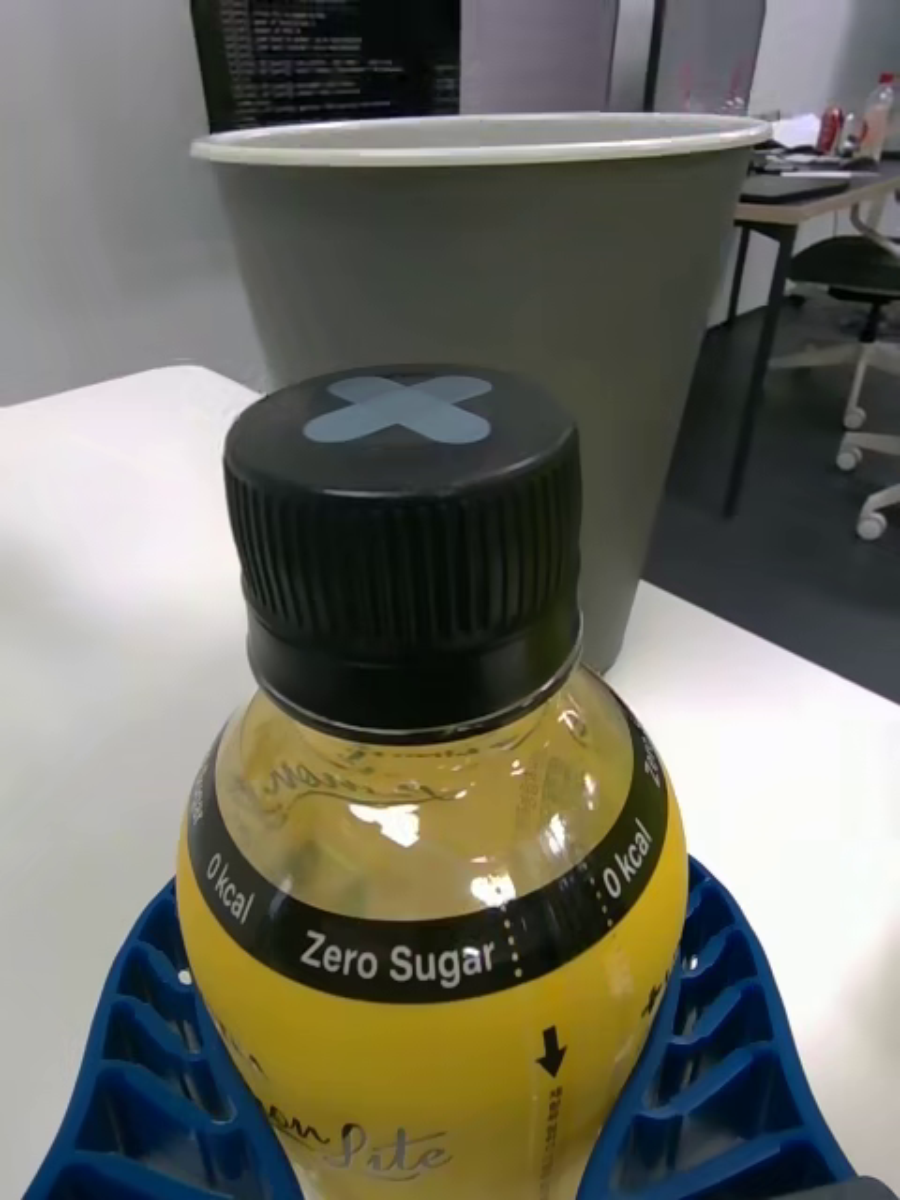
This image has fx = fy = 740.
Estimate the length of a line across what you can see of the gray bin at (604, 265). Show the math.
Real size ≈ 17.2 cm
Opposite edges: (242, 269), (685, 397)
Apparent size = sqrt((685 - 242)^2 + (397 - 269)^2) = 461 px
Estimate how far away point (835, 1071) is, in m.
0.218
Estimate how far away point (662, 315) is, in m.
0.243
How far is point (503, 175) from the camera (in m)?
0.196
